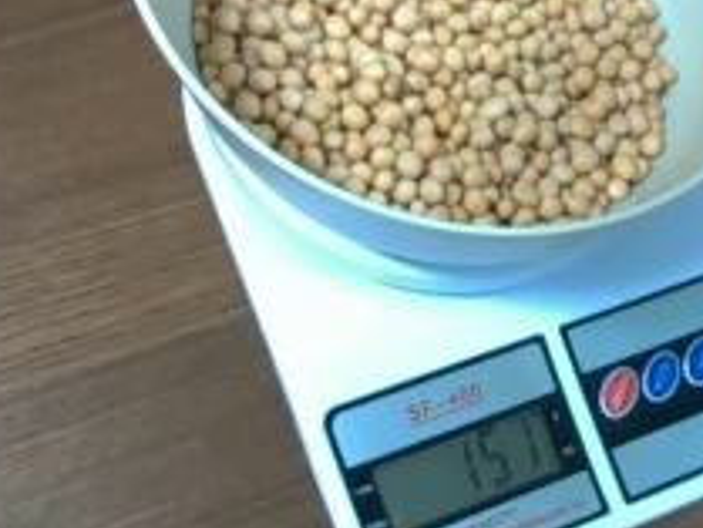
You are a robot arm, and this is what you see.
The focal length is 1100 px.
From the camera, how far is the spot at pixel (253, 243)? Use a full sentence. In this image, the depth of the spot at pixel (253, 243) is roughly 31.9cm.
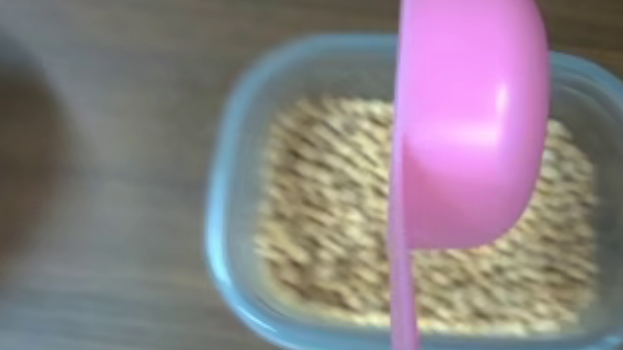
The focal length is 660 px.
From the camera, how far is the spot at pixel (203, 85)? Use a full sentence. In this image, the depth of the spot at pixel (203, 85) is roughly 32.9cm.
